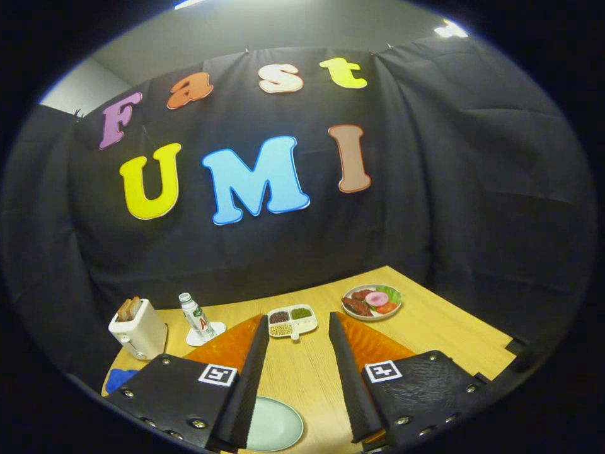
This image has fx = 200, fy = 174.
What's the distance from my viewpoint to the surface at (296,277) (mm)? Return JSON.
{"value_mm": 767}

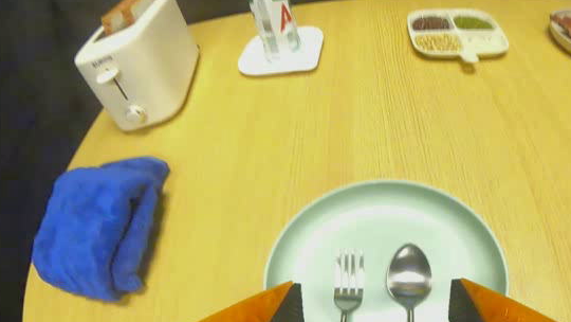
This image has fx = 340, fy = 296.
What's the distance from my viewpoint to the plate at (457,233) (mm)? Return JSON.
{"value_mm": 259}

